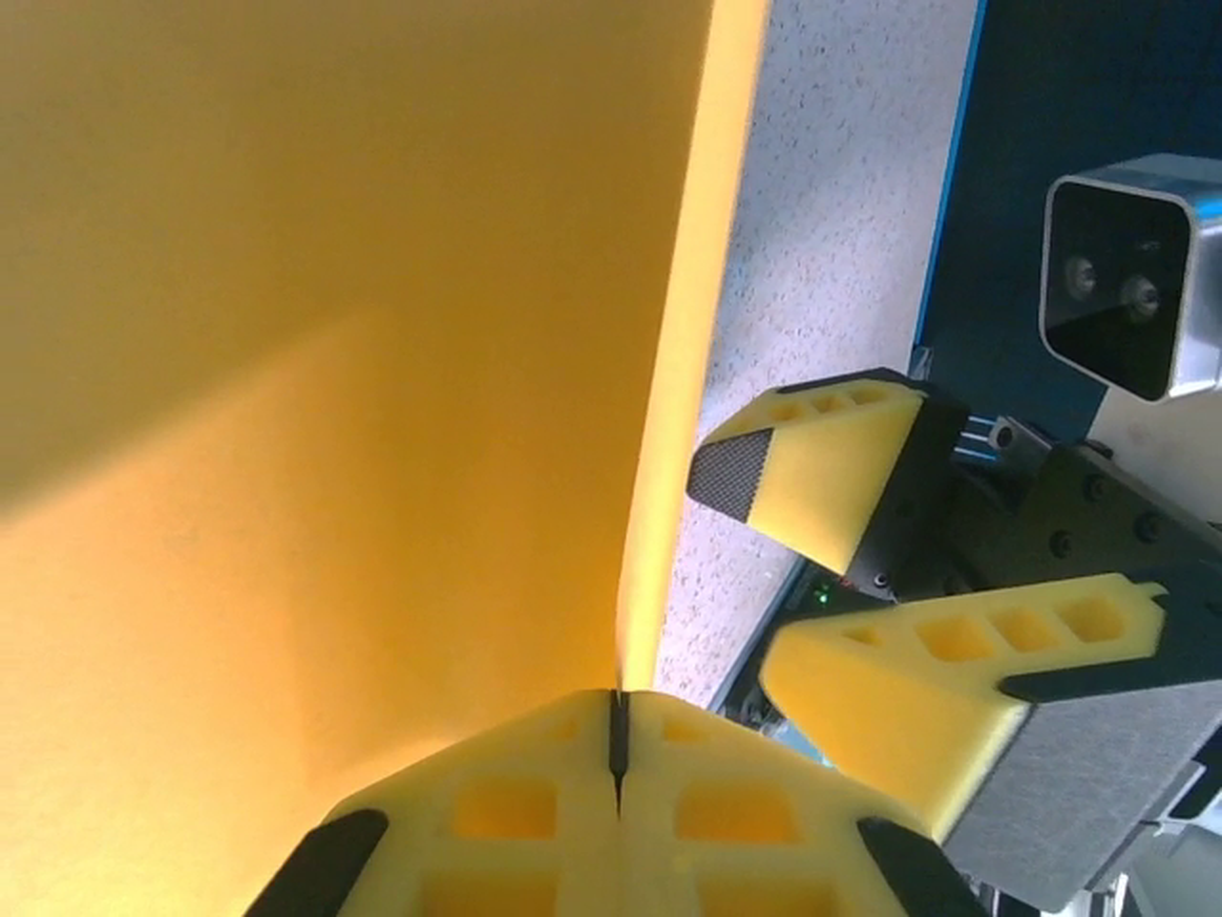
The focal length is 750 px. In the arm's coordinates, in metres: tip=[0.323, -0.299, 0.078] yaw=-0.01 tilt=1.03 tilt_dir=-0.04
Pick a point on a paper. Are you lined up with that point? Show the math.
Paper: pixel (344, 384)
Spot straight below the gripper: (287, 567)
Gap right in the image: about 0.017 m
Gap up in the image: about 0.026 m
Image right, in the arm's axes = (cos(yaw), sin(yaw)) = (cos(-0.01), sin(-0.01)) = (1.000, -0.010)
Image up, in the arm's axes = (-sin(yaw), cos(yaw)) = (0.010, 1.000)
Move = gap right * image right + gap up * image up = 0.017 * (1.000, -0.010) + 0.026 * (0.010, 1.000) = (0.017, 0.026) m
New position = tip + move = (0.323, -0.299) + (0.017, 0.026) = (0.340, -0.273) m
Length of the move = sqrt(0.017^2 + 0.026^2) = 0.031 m
Lined up (within 0.02 m)? 0.031 >= 0.02, so no
